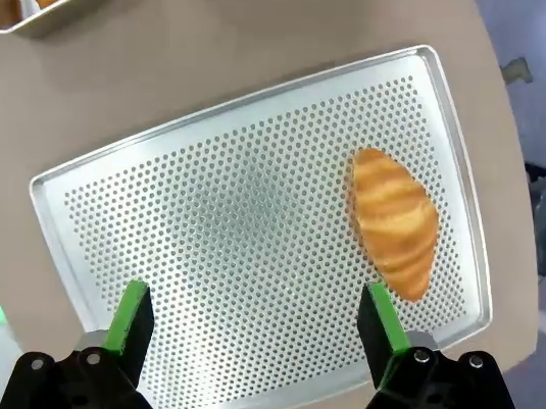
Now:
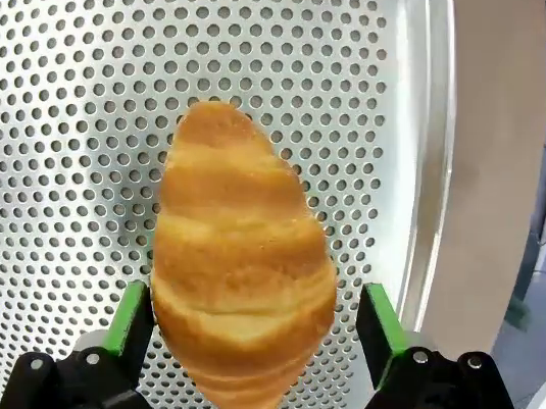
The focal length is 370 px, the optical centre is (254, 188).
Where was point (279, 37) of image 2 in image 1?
[377, 114]
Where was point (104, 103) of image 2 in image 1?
[315, 162]
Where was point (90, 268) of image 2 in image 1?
[322, 243]
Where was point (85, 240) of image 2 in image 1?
[318, 229]
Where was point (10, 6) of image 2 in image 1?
[252, 128]
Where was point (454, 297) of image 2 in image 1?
[496, 210]
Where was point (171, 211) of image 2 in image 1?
[368, 192]
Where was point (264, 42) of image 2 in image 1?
[372, 118]
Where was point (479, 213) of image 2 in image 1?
[490, 162]
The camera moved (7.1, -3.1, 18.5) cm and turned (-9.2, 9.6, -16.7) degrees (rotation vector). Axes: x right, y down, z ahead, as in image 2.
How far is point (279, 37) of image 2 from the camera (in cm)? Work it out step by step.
In image 1: (377, 114)
Lens distortion: too large to triangulate
Estimated depth: about 13.6 cm
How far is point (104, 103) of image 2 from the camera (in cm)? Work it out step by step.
In image 1: (315, 162)
Lens distortion: too large to triangulate
Estimated depth: about 13.4 cm
